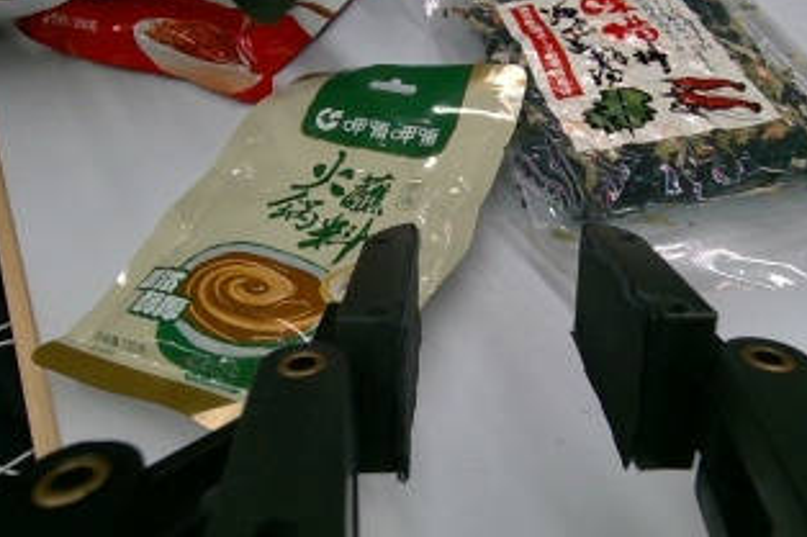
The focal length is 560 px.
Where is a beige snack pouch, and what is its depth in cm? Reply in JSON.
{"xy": [366, 150], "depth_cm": 24.8}
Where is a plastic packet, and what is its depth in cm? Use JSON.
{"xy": [692, 140], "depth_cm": 23.8}
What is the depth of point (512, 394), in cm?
19.2
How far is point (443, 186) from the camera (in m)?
0.229
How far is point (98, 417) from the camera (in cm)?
19.2
